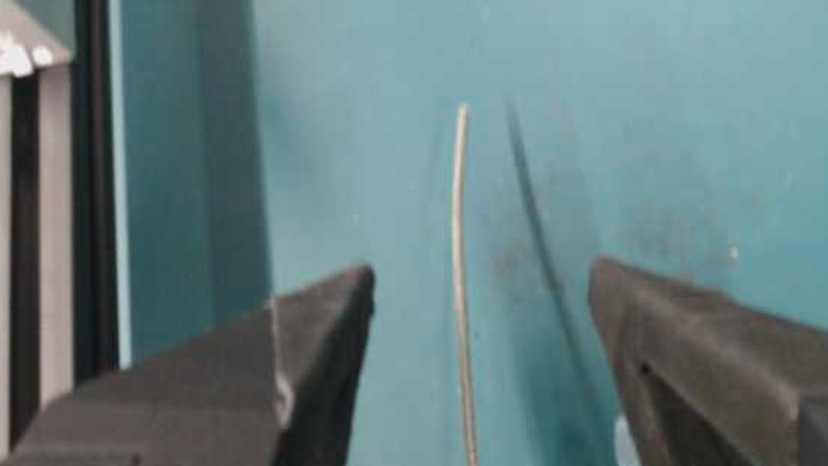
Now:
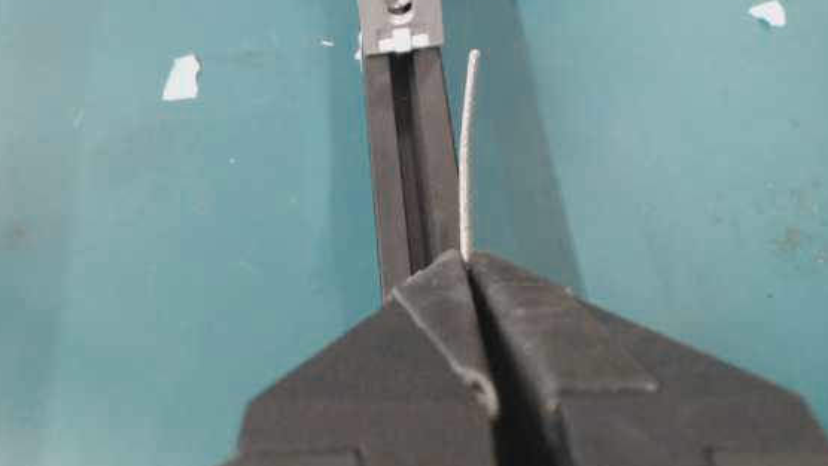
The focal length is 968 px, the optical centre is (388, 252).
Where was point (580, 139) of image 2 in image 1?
[294, 115]
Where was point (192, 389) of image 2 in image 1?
out of view
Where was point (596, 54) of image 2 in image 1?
out of view
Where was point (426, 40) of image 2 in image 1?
[50, 57]
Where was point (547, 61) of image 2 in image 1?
out of view
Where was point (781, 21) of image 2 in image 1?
out of view
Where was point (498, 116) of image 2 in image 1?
[205, 82]
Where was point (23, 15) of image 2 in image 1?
out of view
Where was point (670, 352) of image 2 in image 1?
on the gripper
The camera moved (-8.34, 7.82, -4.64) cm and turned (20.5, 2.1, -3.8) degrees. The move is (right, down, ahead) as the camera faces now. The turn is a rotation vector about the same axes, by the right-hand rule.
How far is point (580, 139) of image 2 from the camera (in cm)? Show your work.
In image 1: (294, 115)
Lens distortion: small
Corrected for the turn = (294, 115) rotated by (-20.5, -2.1, 3.8) degrees = (254, 458)
Disparity in x = 254 - 580 = -326 px
Pixels from centre = 254 - 388 = -134 px
Depth = (focal length × move right - pixels from centre × move ahead) / disparity = (968 × (-8.34) - (-134) × (-4.64)) / (-326) = (-8073.12 - 621.76) / (-326) = -8694.88 / (-326) = 26.7 cm
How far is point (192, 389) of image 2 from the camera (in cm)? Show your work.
In image 1: out of view, so can't triangulate
Depth by eye ≈ 23.4 cm
